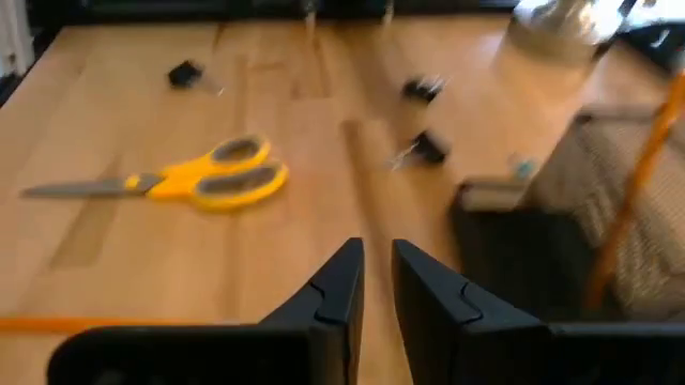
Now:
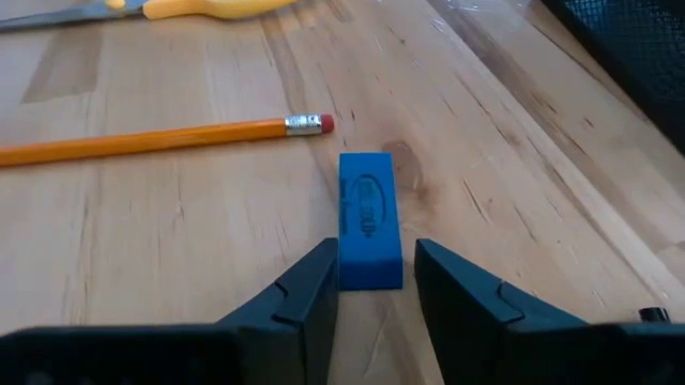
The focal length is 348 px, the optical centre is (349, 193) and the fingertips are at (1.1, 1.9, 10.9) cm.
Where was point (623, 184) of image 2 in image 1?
out of view
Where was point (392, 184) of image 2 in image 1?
out of view
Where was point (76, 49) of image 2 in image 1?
[94, 221]
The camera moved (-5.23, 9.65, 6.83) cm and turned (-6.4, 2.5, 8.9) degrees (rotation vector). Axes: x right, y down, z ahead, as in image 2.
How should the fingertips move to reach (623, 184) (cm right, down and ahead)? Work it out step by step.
Match in image 1: out of view, so can't triangulate
Depth ≈ 12.9 cm
Right of the camera = (x - centre x) * depth / focal length = (623 - 349) * 12.9 / 348 = 10.2 cm
Down from the camera = (y - centre y) * depth / focal length = (184 - 193) * 12.9 / 348 = -0.3 cm
From the fingertips = (right, down, depth) - fingertips = (10.2, -0.3, 12.9) - (1.1, 1.9, 10.9) = (9.1, -2.2, 2.0) cm
Is that point where the fingertips would close? no
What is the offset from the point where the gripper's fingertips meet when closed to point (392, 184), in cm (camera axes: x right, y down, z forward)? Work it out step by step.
Match in image 1: out of view, so can't triangulate
Depth ≈ 12.0 cm
Right of the camera = (x - centre x) * depth / focal length = (392 - 349) * 12.0 / 348 = 1.5 cm
Down from the camera = (y - centre y) * depth / focal length = (184 - 193) * 12.0 / 348 = -0.3 cm
From the fingertips = (right, down, depth) - fingertips = (1.5, -0.3, 12.0) - (1.1, 1.9, 10.9) = (0.4, -2.2, 1.1) cm
Is that point where the fingertips would close? no
